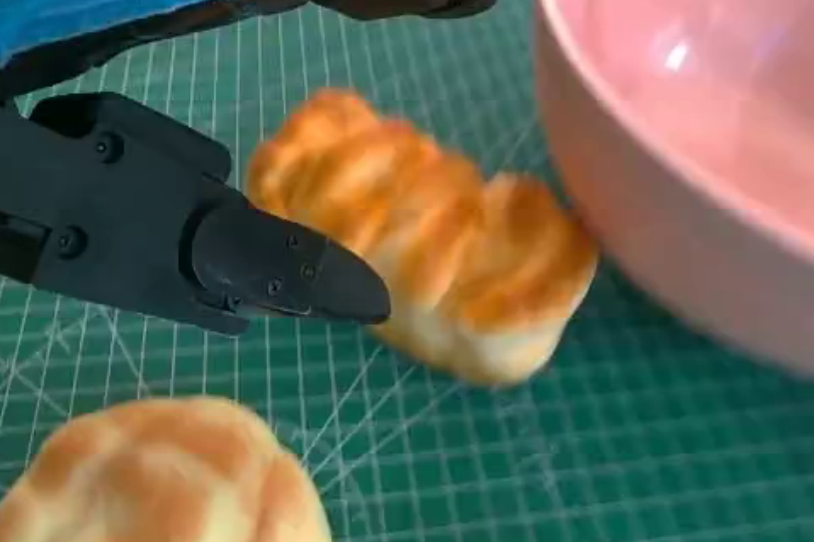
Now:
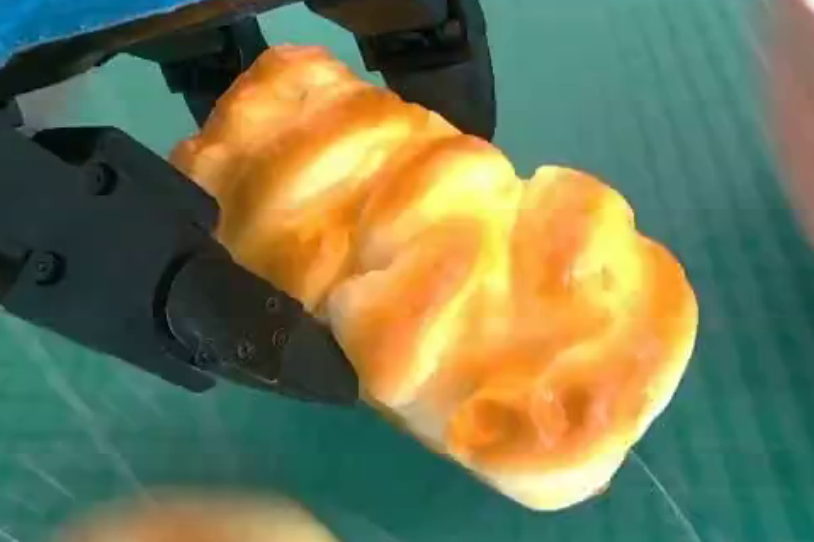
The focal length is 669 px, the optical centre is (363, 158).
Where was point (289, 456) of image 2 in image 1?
[177, 365]
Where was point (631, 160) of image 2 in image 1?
[437, 121]
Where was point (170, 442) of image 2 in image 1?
[67, 367]
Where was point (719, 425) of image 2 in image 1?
hidden
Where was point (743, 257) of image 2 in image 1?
hidden
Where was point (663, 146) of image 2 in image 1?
[460, 110]
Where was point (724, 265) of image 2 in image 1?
hidden
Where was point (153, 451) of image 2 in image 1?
[52, 376]
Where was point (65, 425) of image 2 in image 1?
out of view
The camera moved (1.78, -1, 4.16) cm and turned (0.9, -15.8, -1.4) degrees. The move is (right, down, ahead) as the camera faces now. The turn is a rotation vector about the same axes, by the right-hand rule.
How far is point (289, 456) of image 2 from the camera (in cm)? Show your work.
Match in image 1: (177, 365)
Lens distortion: small
Without the rotation = (177, 365) rotated by (-0.9, 15.8, 1.4) degrees = (361, 366)
Disparity in y = 366 - 456 = -90 px
Pixels from centre = 366 - 158 = 208 px
Depth = (focal length * move down - pixels from centre * move ahead) / disparity = (669 * (-1) - 208 * 4.16) / (-90) = (-669 - 865.28) / (-90) = -1534.28 / (-90) = 17.0 cm
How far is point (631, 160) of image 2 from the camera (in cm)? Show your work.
Match in image 1: (437, 121)
Lens distortion: small
Without the rotation = (437, 121) rotated by (-0.9, 15.8, 1.4) degrees = (636, 134)
Disparity in y = 134 - 160 = -26 px
Pixels from centre = 134 - 158 = -24 px
Depth = (focal length * move down - pixels from centre * move ahead) / disparity = (669 * (-1) - (-24) * 4.16) / (-26) = (-669 - (-99.84)) / (-26) = -569.16 / (-26) = 21.9 cm
